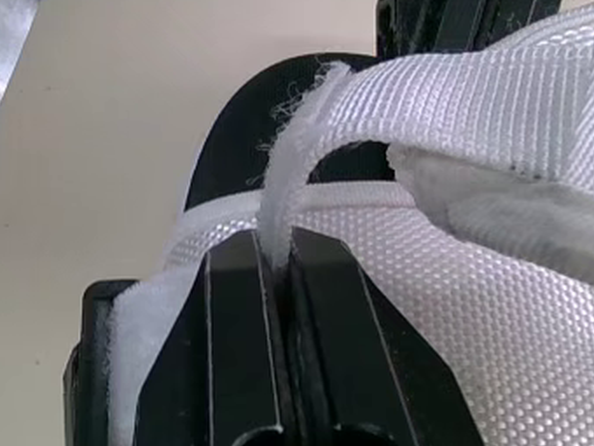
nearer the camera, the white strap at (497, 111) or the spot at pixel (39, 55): The white strap at (497, 111).
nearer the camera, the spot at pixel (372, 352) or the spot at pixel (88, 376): The spot at pixel (372, 352).
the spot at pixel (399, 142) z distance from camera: 8.0 centimeters.
